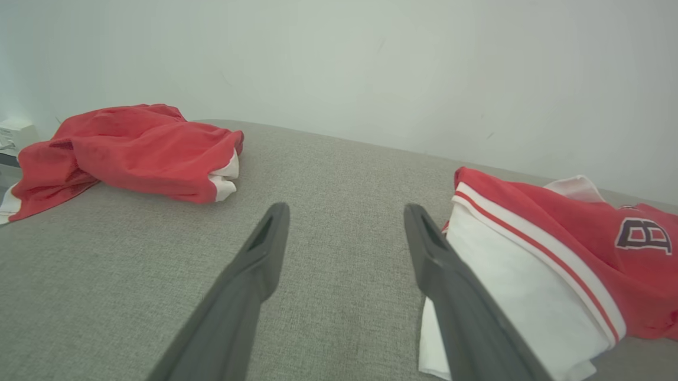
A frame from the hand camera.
Seen from the camera, point (x=622, y=170) lies at a depth of 615 millimetres.
Ranking point (x=38, y=6) and point (x=195, y=217) by depth, the farther comes out as point (x=38, y=6).
The camera's distance to point (x=154, y=285) comes out to 203 millimetres.
